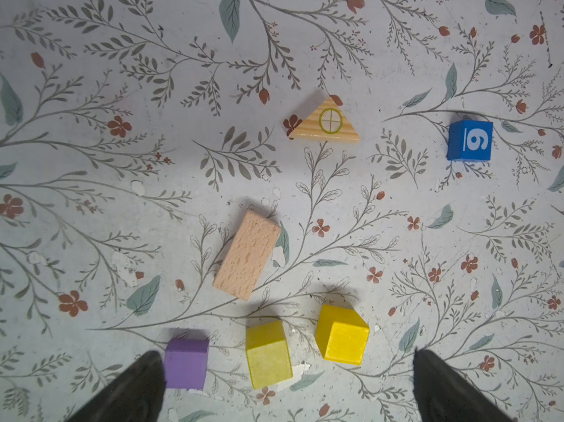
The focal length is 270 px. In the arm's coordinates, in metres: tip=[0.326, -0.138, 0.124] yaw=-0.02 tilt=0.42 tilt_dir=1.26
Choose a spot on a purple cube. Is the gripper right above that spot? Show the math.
Purple cube: pixel (186, 353)
Where the gripper would land: (270, 270)
Error right in the picture ~ -0.062 m
Error up in the picture ~ -0.052 m
Picture right, in the arm's axes = (cos(yaw), sin(yaw)) = (cos(-0.02), sin(-0.02)) = (1.000, -0.020)
Picture up, in the arm's axes = (-sin(yaw), cos(yaw)) = (0.020, 1.000)
Move = error right * picture right + error up * picture up = -0.062 * (1.000, -0.020) + (-0.052) * (0.020, 1.000) = (-0.063, -0.051) m
Goal = tip + move = (0.326, -0.138) + (-0.063, -0.051) = (0.263, -0.189) m
Length of the move = sqrt((-0.063)**2 + (-0.051)**2) = 0.081 m
Lined up (within 0.02 m)? 0.081 >= 0.02, so no
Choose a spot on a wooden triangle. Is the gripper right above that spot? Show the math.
Wooden triangle: pixel (325, 125)
Where the gripper would land: (270, 270)
Error right in the picture ~ 0.042 m
Error up in the picture ~ 0.108 m
Picture right, in the arm's axes = (cos(yaw), sin(yaw)) = (cos(-0.02), sin(-0.02)) = (1.000, -0.020)
Picture up, in the arm's axes = (-sin(yaw), cos(yaw)) = (0.020, 1.000)
Move = error right * picture right + error up * picture up = 0.042 * (1.000, -0.020) + 0.108 * (0.020, 1.000) = (0.044, 0.107) m
Goal = tip + move = (0.326, -0.138) + (0.044, 0.107) = (0.370, -0.031) m
Length of the move = sqrt(0.044**2 + 0.107**2) = 0.116 m
Lined up (within 0.02 m)? 0.116 >= 0.02, so no
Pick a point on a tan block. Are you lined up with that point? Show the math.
Tan block: pixel (252, 245)
Where the gripper would land: (270, 270)
Error right in the picture ~ -0.013 m
Error up in the picture ~ 0.023 m
Picture right, in the arm's axes = (cos(yaw), sin(yaw)) = (cos(-0.02), sin(-0.02)) = (1.000, -0.020)
Picture up, in the arm's axes = (-sin(yaw), cos(yaw)) = (0.020, 1.000)
Move = error right * picture right + error up * picture up = -0.013 * (1.000, -0.020) + 0.023 * (0.020, 1.000) = (-0.013, 0.023) m
Goal = tip + move = (0.326, -0.138) + (-0.013, 0.023) = (0.313, -0.115) m
Length of the move = sqrt((-0.013)**2 + 0.023**2) = 0.026 m
Lined up (within 0.02 m)? 0.026 >= 0.02, so no
